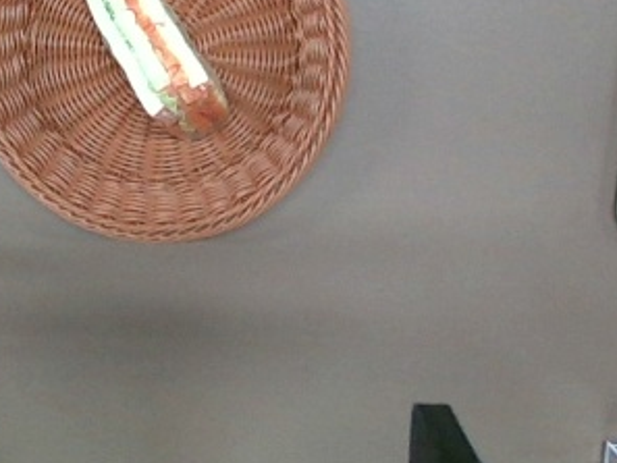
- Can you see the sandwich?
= Yes
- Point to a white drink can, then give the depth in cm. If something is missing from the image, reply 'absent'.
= absent
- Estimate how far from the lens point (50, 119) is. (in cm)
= 63.6
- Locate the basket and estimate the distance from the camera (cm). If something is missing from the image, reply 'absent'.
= (19, 96), 62.0 centimetres
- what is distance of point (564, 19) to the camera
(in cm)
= 66.8
